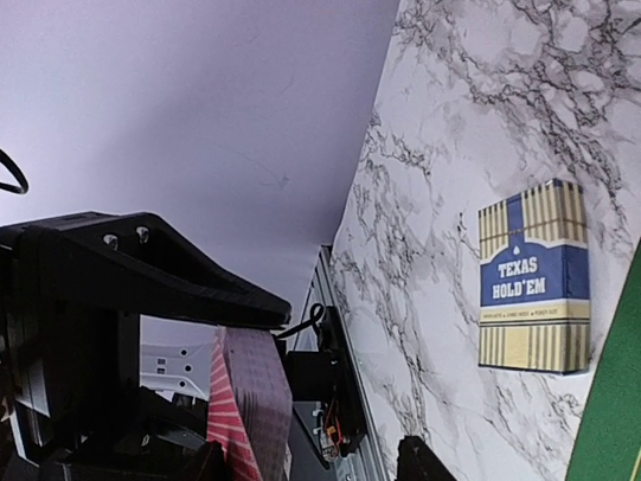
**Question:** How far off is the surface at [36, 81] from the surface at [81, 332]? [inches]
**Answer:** 18.8 inches

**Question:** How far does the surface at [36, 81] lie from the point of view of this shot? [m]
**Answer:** 0.423 metres

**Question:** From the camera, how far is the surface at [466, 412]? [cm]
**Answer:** 24.0 centimetres

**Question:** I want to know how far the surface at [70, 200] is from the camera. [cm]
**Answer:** 54.0 centimetres

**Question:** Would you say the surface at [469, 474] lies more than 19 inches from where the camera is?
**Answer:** no

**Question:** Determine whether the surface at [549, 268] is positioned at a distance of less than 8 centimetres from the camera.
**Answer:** no

